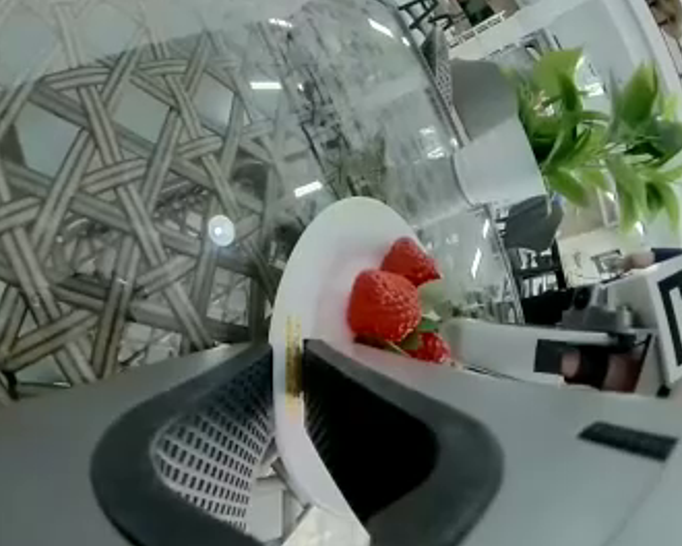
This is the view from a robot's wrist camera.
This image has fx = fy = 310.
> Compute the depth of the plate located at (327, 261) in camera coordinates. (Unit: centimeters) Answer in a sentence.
Its depth is about 13.9 cm.
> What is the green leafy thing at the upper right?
A potted plant
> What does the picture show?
A gripper's dark fingers are at the edge of a white plate of red strawberries on a glass table with a woven pattern, near a potted green plant.
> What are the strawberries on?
The strawberries are on a white plate.
